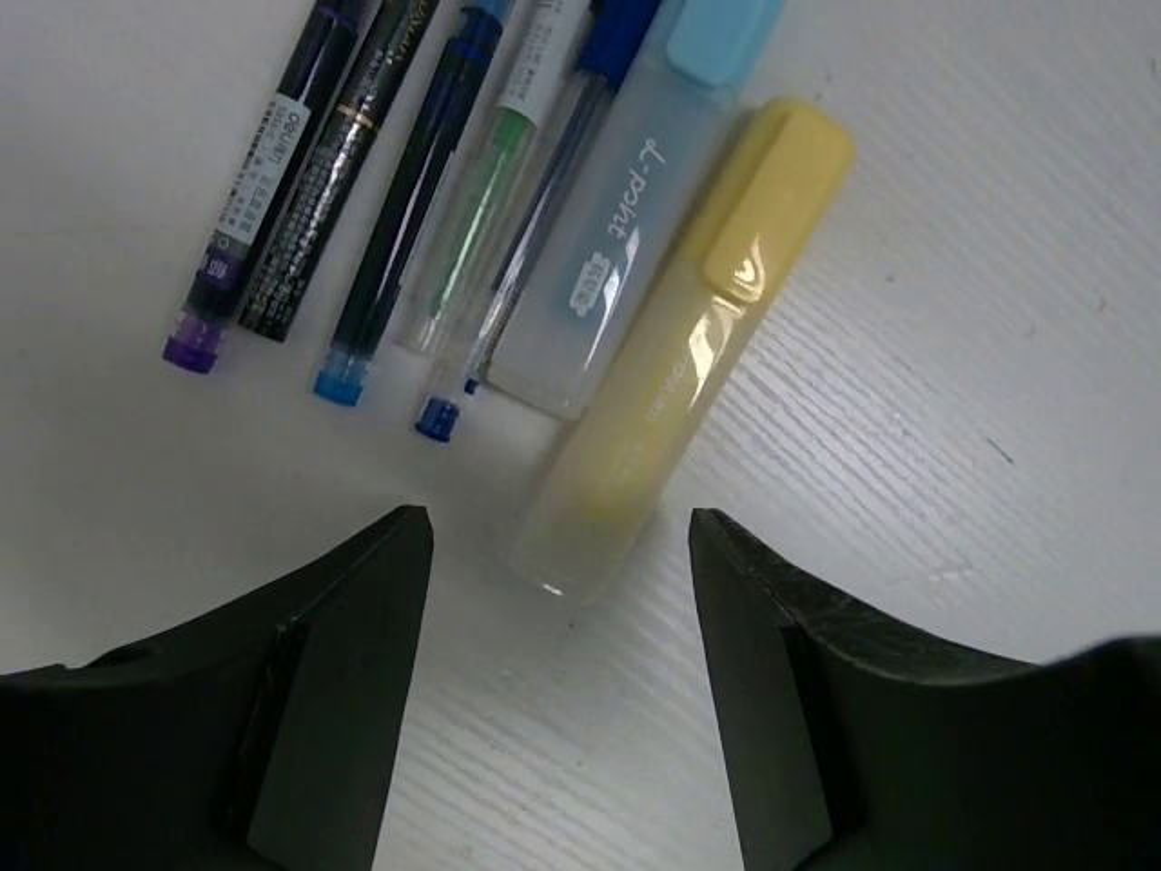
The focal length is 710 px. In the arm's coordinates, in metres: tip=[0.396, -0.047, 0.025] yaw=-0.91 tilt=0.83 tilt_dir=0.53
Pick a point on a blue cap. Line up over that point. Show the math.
Blue cap: at (619, 53)
Where the gripper would land: (554, 516)
Error right in the image ≈ 0.013 m
Error up in the image ≈ 0.097 m
Image right, in the arm's axes = (cos(yaw), sin(yaw)) = (cos(-0.91), sin(-0.91)) = (0.614, -0.790)
Image up, in the arm's axes = (-sin(yaw), cos(yaw)) = (0.790, 0.614)
Move = error right × image right + error up × image up = 0.013 × (0.614, -0.790) + 0.097 × (0.790, 0.614) = (0.085, 0.049) m
New position = tip + move = (0.396, -0.047) + (0.085, 0.049) = (0.481, 0.002) m
Length of the move = √(0.085² + 0.049²) = 0.098 m
Lined up to begin with (within 0.02 m)? 0.098 ≥ 0.02, so no
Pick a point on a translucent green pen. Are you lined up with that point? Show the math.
Translucent green pen: at (465, 245)
Where the gripper would land: (554, 516)
Error right in the image ≈ -0.019 m
Error up in the image ≈ 0.058 m
Image right, in the arm's axes = (cos(yaw), sin(yaw)) = (cos(-0.91), sin(-0.91)) = (0.614, -0.790)
Image up, in the arm's axes = (-sin(yaw), cos(yaw)) = (0.790, 0.614)
Move = error right × image right + error up × image up = -0.019 × (0.614, -0.790) + 0.058 × (0.790, 0.614) = (0.034, 0.051) m
New position = tip + move = (0.396, -0.047) + (0.034, 0.051) = (0.430, 0.004) m
Length of the move = √(0.034² + 0.051²) = 0.061 m
Lined up (within 0.02 m)? 0.061 ≥ 0.02, so no
